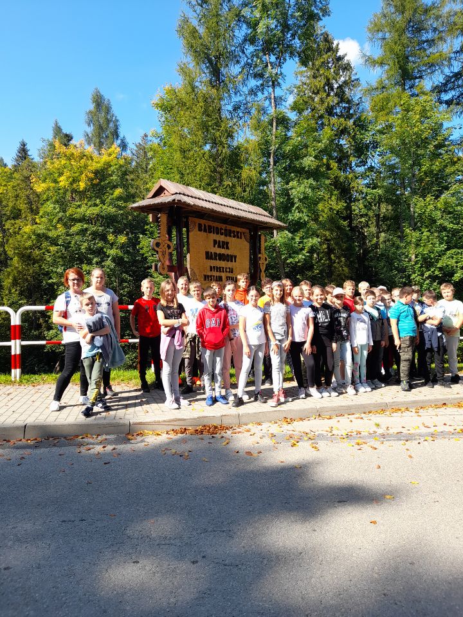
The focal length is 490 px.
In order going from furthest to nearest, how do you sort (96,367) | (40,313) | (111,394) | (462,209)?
(40,313)
(462,209)
(111,394)
(96,367)

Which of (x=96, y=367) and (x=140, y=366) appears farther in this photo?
(x=140, y=366)

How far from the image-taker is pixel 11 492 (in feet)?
13.5

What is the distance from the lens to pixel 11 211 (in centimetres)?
3534

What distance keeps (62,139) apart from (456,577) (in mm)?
46100

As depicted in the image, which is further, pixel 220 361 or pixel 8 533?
pixel 220 361

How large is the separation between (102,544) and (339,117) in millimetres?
29553

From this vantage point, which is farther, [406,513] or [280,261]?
[280,261]

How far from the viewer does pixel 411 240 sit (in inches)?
815

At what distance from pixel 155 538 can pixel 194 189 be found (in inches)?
308

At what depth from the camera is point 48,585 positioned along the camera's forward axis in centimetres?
271

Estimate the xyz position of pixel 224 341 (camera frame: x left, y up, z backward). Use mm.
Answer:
(113, -507, -7559)

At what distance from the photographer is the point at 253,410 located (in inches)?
272

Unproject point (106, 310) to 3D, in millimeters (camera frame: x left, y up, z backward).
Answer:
(1826, -23, -7211)

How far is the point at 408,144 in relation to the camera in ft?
67.9

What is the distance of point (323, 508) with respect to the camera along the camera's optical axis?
374 cm

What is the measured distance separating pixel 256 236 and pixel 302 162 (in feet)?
47.2

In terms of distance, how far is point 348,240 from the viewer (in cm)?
2892

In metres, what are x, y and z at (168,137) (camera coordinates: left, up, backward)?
(3.23, 8.80, -25.47)

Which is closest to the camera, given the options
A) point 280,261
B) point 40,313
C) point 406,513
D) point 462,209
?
point 406,513

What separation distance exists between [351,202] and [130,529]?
28.5 m

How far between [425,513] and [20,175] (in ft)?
138

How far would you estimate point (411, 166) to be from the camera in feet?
69.4
